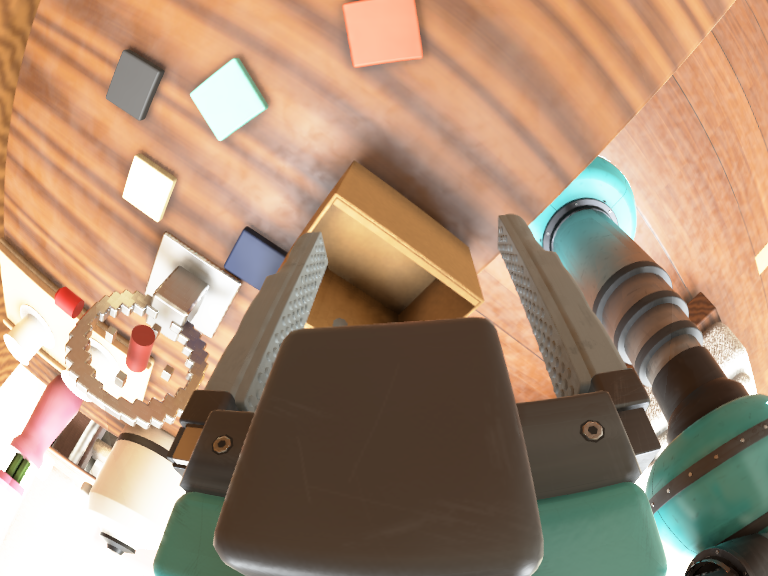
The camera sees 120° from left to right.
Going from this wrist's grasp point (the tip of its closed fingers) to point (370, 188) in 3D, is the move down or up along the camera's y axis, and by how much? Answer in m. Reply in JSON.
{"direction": "up", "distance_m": 0.063}

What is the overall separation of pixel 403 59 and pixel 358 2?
0.07 metres

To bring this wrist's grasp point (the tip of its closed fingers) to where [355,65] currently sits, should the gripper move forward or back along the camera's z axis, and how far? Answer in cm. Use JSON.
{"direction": "forward", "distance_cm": 11.1}

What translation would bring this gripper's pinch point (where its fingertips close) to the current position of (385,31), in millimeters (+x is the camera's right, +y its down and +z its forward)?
(-11, -195, 92)

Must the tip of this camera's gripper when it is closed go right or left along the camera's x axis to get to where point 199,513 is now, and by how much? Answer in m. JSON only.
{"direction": "left", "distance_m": 0.043}

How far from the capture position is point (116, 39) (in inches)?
10.20

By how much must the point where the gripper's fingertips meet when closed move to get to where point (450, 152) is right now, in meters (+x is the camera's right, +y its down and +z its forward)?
(0.051, -0.106, 0.161)

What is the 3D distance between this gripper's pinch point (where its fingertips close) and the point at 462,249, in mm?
203

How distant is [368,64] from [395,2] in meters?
0.06

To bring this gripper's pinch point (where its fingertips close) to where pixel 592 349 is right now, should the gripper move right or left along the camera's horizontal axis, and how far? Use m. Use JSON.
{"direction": "right", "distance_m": 0.040}

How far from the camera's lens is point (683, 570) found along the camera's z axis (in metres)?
1.80

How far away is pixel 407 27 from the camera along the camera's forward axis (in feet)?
0.84

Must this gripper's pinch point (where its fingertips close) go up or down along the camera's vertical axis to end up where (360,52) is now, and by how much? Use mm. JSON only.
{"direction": "up", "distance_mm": 179}

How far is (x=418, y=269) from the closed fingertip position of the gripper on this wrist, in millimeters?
232

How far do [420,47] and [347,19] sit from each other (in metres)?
0.07

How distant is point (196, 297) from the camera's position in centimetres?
39.5

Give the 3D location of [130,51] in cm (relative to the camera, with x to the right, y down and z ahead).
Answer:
(-26.7, -24.9, 26.4)

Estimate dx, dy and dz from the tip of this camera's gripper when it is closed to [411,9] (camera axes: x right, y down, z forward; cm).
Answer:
(1.1, -21.1, 8.0)

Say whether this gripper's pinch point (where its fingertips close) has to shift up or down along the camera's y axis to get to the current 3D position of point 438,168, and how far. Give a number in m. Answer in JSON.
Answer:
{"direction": "up", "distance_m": 0.092}

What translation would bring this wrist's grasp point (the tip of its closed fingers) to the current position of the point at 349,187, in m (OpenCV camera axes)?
(-0.039, -0.056, 0.111)
